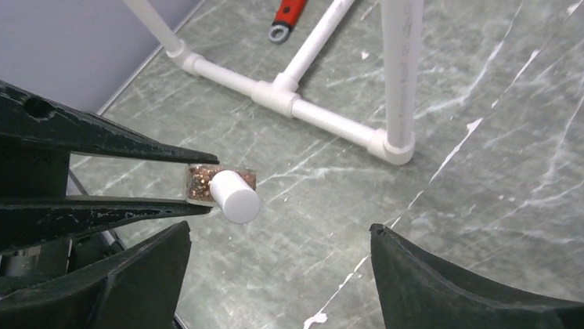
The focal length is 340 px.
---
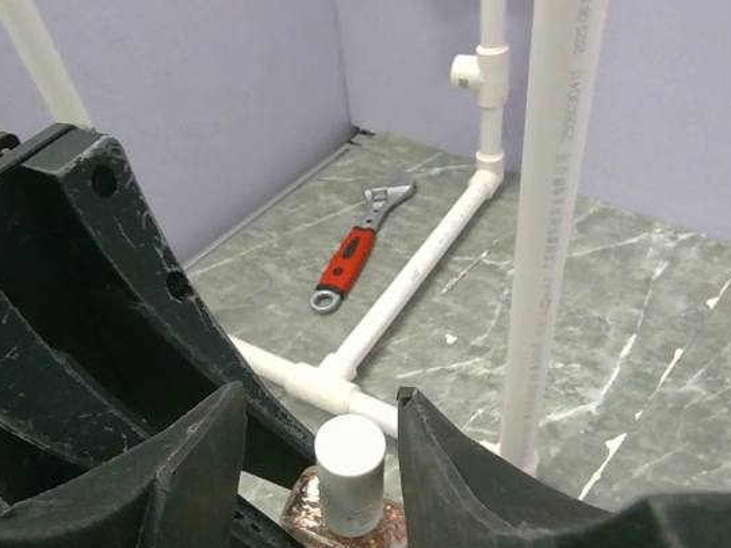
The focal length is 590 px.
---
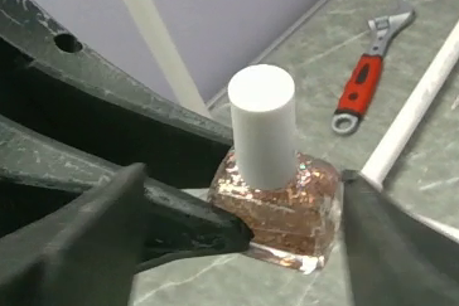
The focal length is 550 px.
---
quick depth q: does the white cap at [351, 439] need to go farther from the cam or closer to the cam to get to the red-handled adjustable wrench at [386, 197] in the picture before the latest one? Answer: Farther
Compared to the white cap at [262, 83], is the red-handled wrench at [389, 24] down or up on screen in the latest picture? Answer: Up
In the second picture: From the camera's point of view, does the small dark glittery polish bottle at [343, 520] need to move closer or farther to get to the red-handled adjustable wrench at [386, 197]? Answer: Farther
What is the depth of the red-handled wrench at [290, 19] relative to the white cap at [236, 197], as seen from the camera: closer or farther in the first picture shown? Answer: Farther
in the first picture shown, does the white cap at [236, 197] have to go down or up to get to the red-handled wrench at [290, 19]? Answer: Up
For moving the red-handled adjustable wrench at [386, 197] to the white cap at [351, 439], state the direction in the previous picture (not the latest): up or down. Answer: Down
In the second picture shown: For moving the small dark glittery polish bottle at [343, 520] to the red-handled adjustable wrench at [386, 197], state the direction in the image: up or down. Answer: Up
